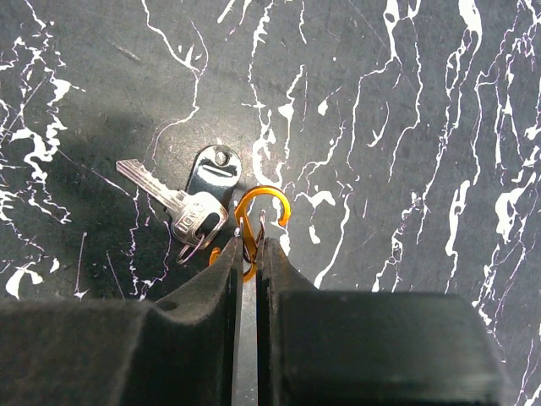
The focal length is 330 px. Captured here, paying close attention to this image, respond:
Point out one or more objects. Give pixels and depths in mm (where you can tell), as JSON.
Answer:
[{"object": "orange keyring", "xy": [264, 205]}, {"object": "plain silver key", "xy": [179, 207], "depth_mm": 150}]

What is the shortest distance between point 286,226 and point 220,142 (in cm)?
5.5

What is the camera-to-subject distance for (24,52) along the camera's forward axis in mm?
122

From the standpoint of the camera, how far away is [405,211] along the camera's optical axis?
0.676 ft

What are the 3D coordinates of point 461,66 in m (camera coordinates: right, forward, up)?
(0.120, 0.207, 0.088)

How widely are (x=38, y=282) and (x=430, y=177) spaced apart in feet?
0.710

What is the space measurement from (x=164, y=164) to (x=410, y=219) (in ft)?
0.494

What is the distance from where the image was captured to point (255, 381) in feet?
0.598

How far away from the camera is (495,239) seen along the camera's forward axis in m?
0.245

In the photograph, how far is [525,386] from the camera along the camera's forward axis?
0.290 meters

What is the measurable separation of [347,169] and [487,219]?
0.424 feet

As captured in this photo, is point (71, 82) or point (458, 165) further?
point (458, 165)

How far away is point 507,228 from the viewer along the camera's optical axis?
24.9cm

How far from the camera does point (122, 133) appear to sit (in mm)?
139

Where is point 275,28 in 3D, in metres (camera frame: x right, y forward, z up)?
(0.002, 0.158, 0.085)

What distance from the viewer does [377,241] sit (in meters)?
0.201

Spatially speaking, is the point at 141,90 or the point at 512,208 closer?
the point at 141,90

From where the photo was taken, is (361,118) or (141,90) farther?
(361,118)
